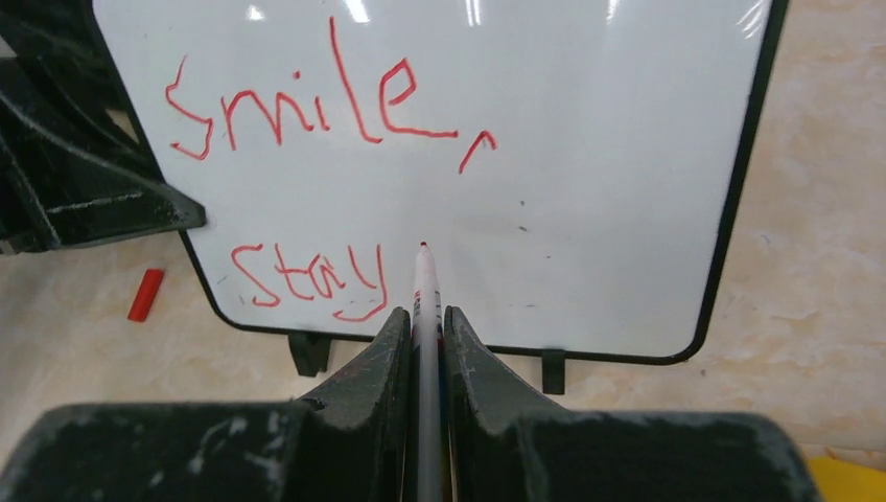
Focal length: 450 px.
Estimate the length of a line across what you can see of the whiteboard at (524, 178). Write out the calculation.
Physical size ≈ 28.9 cm
Edges: (165, 178), (730, 178)
Size in the image = 730 - 165 = 565 px
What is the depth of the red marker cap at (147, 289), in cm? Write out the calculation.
Physical size ≈ 4.2 cm
Edges: (135, 321), (156, 268)
Size in the image = sqrt((156 - 135)^2 + (321 - 268)^2) = 57 px
Distance from the camera = focal length * physical size / size in the image = 450 * 4.2 / 57 = 33.2 cm
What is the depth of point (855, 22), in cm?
34.1
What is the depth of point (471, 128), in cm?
20.3
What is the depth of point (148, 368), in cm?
33.0
